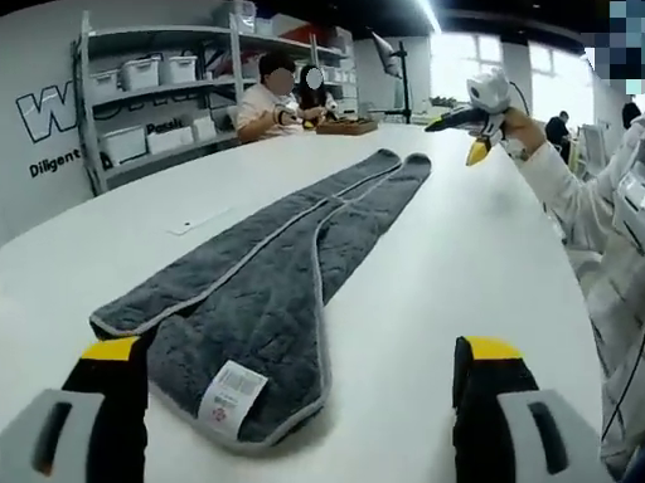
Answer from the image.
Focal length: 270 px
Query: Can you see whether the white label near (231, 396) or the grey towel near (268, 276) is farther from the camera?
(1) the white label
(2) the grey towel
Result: 2
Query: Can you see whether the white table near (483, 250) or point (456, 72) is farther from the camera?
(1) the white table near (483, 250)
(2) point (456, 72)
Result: 2
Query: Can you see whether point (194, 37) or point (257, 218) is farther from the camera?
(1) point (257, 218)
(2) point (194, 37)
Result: 2
